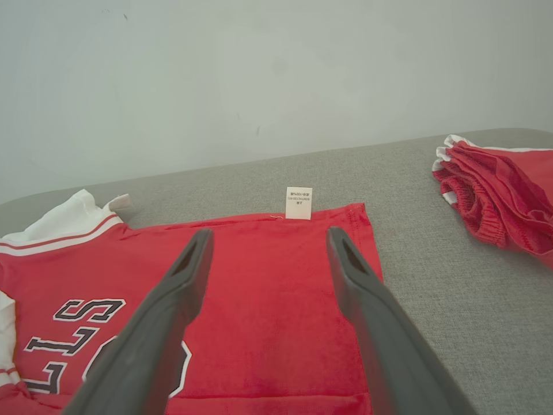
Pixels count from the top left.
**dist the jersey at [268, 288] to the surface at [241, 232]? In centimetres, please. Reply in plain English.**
Taking depth into account, the jersey at [268, 288] and the surface at [241, 232] are 7.8 centimetres apart.

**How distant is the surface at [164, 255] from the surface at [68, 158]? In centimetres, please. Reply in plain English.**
Between the surface at [68, 158] and the surface at [164, 255], the distance is 57.8 centimetres.

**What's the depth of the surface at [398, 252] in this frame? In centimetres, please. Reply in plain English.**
Looking through the camera, the surface at [398, 252] is about 23.9 centimetres away.

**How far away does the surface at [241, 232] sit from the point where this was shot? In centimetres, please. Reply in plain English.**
The depth of the surface at [241, 232] is 29.0 centimetres.

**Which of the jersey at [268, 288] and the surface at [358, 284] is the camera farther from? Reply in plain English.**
Between the surface at [358, 284] and the jersey at [268, 288], the one that lies farther from the camera is the jersey at [268, 288].

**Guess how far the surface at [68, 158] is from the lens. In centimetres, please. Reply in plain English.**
From where the picture was taken, the surface at [68, 158] is about 68.2 centimetres away.

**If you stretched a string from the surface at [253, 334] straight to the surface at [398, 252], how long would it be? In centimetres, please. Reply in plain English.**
Measured in 3D, the distance from the surface at [253, 334] to the surface at [398, 252] is 13.9 centimetres.

